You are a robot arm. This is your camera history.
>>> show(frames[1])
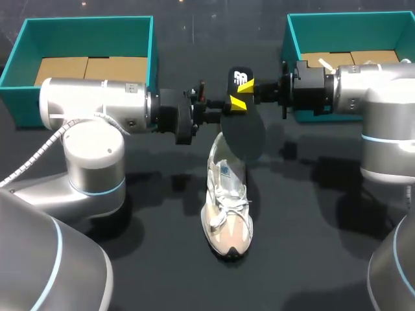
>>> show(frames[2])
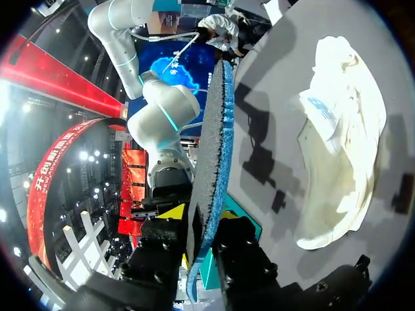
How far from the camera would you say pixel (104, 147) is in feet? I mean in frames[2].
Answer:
16.7 feet
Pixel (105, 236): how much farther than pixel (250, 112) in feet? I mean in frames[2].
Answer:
13.7 feet
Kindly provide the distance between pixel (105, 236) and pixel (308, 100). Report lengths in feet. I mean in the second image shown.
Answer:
26.0 feet
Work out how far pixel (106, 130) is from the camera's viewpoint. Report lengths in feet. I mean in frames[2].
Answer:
16.5 feet
